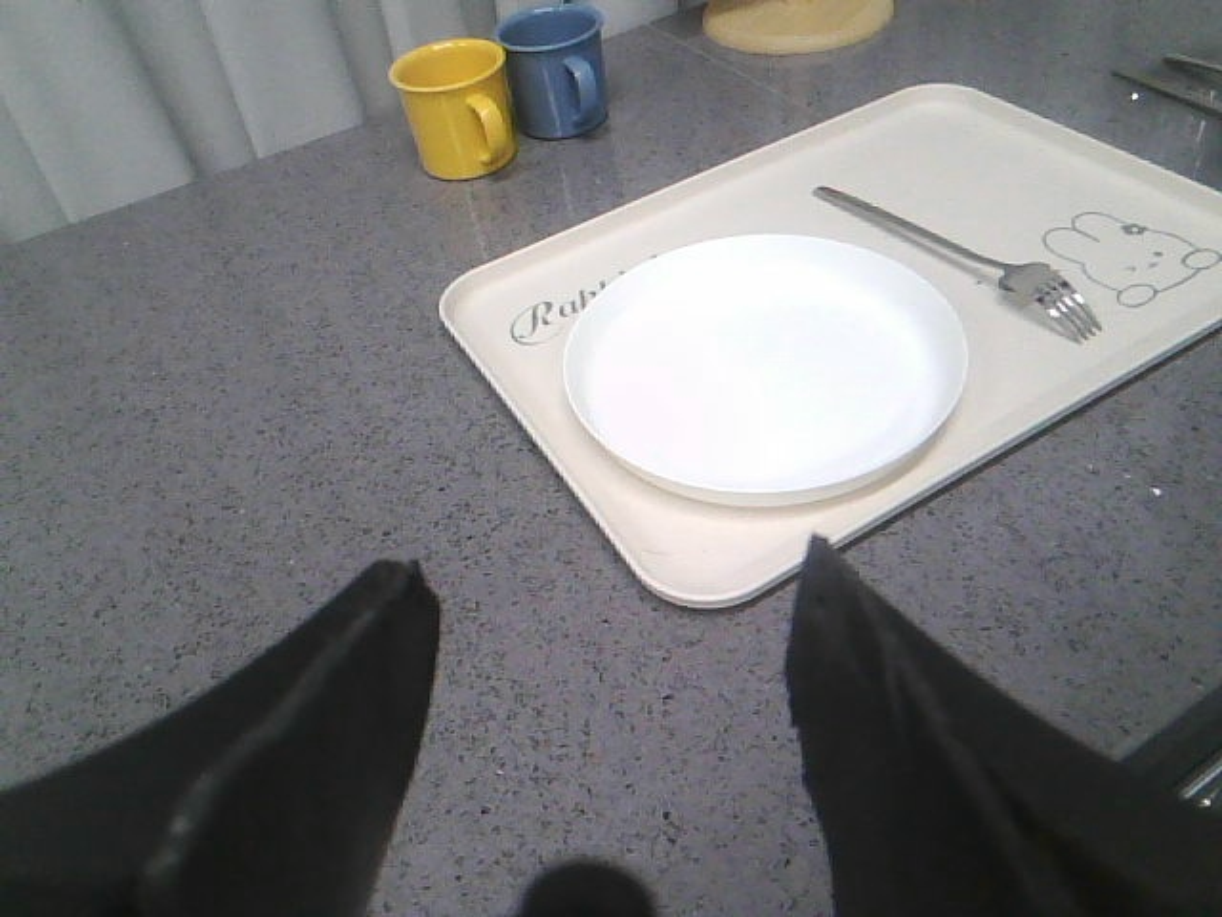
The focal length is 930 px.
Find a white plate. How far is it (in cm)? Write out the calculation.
Location: (753, 371)
Endpoints: (564, 370), (965, 370)
Span in pixels = 965 - 564 = 401 px
Real span ≈ 18.1 cm
Distance from the camera = focal length × real span / span in pixels = 930 × 18.1 / 401 = 42.0 cm
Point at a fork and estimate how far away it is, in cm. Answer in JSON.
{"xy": [1033, 281], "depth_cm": 45.9}
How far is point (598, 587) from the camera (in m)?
0.369
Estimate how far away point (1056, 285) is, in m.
0.454
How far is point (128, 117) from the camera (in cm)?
62.9
